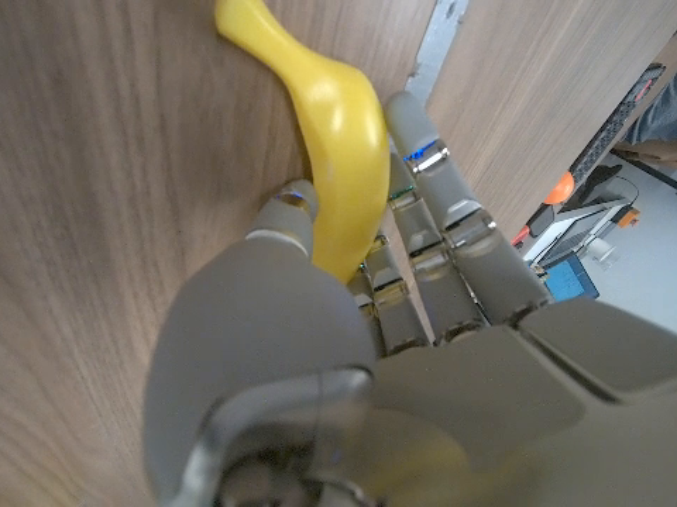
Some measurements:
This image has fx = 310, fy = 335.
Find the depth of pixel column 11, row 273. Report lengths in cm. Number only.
10.8
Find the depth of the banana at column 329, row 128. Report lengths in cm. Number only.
11.2
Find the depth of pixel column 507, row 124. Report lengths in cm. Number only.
21.8
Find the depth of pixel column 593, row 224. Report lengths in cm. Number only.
141.6
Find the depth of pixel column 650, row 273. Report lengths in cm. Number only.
164.2
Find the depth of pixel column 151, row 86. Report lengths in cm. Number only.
9.7
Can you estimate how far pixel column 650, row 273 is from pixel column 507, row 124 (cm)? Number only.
209.2
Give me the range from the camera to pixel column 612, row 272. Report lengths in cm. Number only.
177.0
